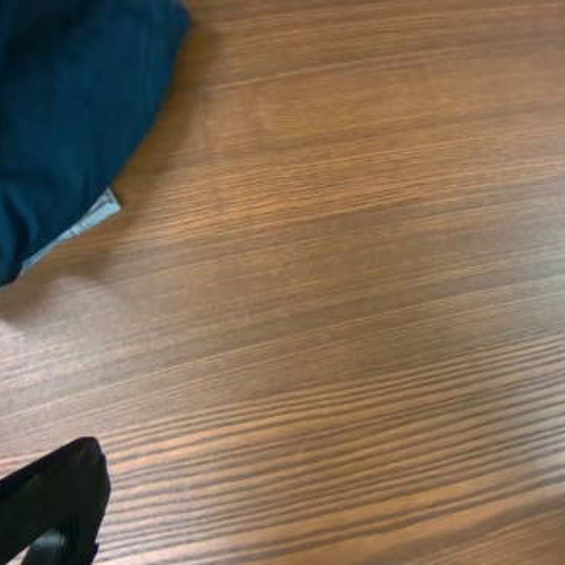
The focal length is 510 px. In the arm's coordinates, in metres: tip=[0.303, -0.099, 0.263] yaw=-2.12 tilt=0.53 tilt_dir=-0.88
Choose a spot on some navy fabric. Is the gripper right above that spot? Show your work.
Navy fabric: at (8, 87)
Spot straight below the gripper: (285, 345)
Error right in the picture ~ -0.147 m
Error up in the picture ~ 0.140 m
Picture right, in the arm's axes = (cos(yaw), sin(yaw)) = (cos(-2.12), sin(-2.12)) = (-0.522, -0.853)
Picture up, in the arm's axes = (-sin(yaw), cos(yaw)) = (0.853, -0.522)
Move = error right * picture right + error up * picture up = -0.147 * (-0.522, -0.853) + 0.140 * (0.853, -0.522) = (0.196, 0.052) m
Target = tip + move = (0.303, -0.099) + (0.196, 0.052) = (0.499, -0.047) m
Length of the move = sqrt(0.196**2 + 0.052**2) = 0.203 m
Lined up (within 0.02 m)? 0.203 >= 0.02, so no
